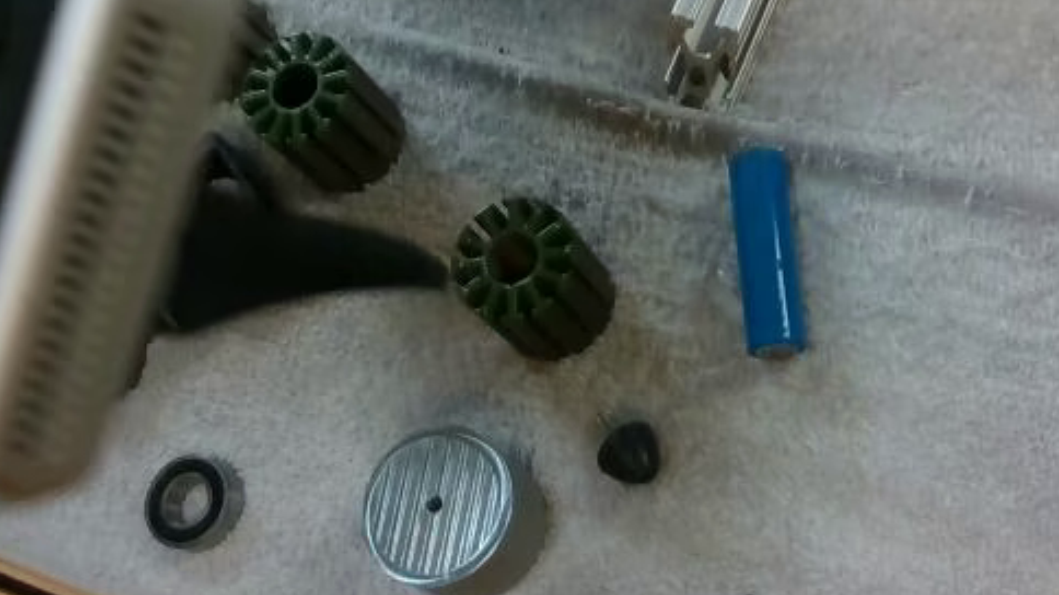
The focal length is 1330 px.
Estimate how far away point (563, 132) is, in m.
0.452
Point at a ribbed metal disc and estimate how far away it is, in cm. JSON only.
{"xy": [440, 506], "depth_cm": 39.4}
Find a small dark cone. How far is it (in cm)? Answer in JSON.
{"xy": [629, 449], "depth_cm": 39.8}
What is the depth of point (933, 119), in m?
0.415
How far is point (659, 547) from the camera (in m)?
0.400
